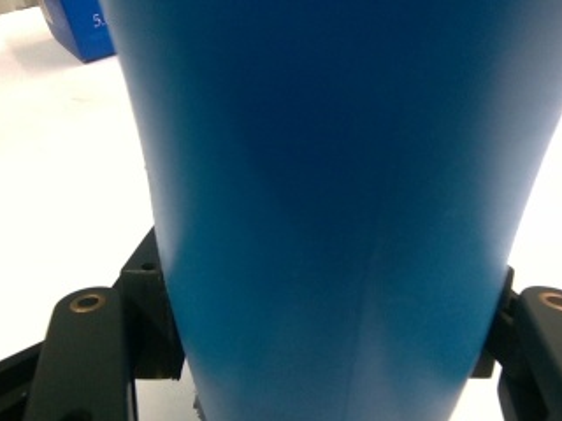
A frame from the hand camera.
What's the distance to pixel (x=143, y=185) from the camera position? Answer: Approximately 20.3cm
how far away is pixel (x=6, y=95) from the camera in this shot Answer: Approximately 29.2cm
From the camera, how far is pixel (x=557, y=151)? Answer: Approximately 22.2cm
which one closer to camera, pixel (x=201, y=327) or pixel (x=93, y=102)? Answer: Pixel (x=201, y=327)
